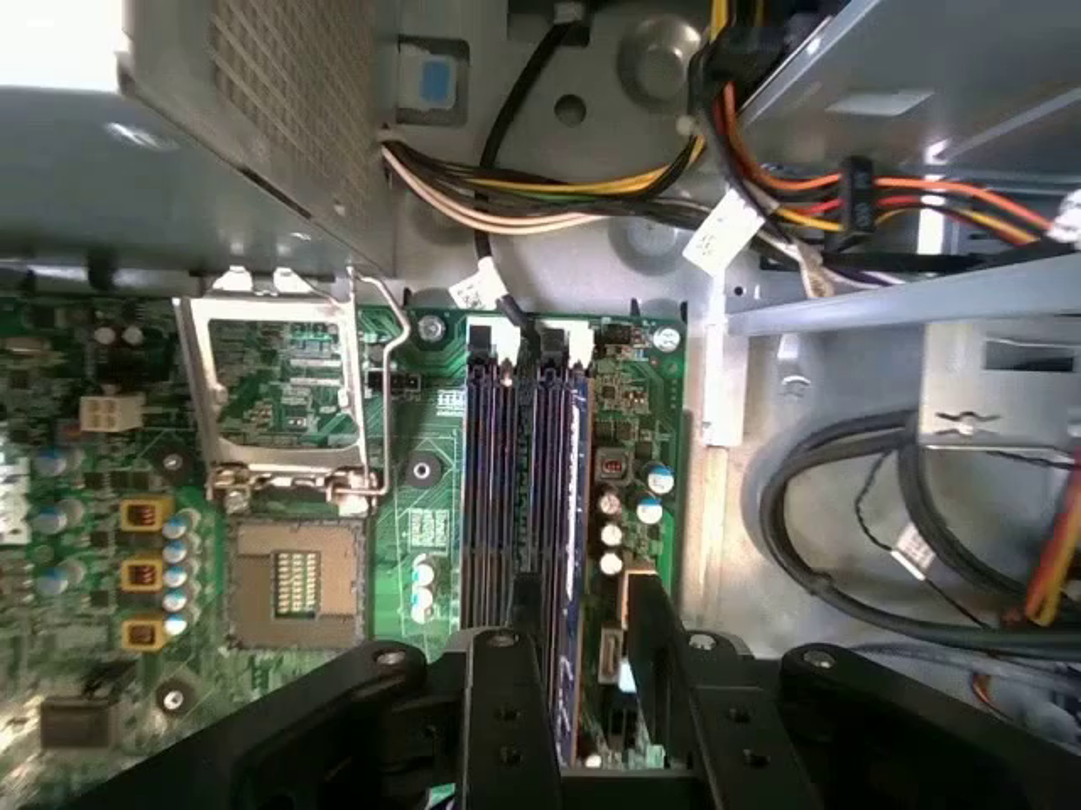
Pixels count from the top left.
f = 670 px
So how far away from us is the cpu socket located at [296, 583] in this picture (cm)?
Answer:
20.6cm
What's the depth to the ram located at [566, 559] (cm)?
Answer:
19.3cm
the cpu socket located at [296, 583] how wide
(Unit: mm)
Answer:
40mm
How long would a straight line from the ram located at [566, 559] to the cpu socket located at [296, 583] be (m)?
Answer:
0.085m
